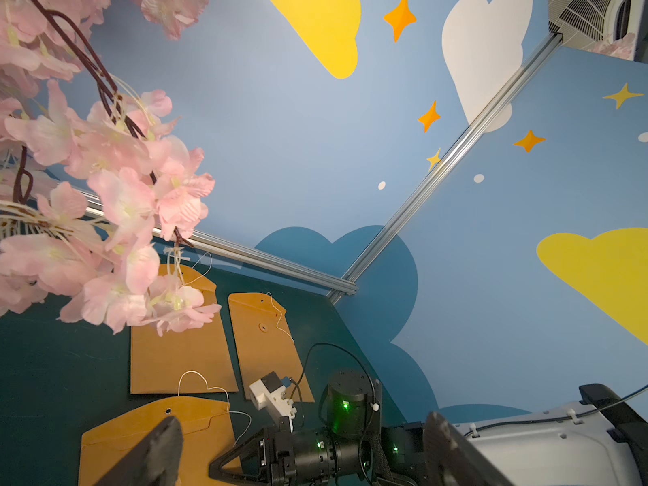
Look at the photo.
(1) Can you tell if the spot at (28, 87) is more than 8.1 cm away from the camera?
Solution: yes
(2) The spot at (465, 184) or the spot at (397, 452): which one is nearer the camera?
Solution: the spot at (397, 452)
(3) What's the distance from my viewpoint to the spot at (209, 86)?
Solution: 46.7 cm
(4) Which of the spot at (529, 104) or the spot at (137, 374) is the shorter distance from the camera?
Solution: the spot at (137, 374)
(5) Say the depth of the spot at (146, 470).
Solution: 6.3 cm
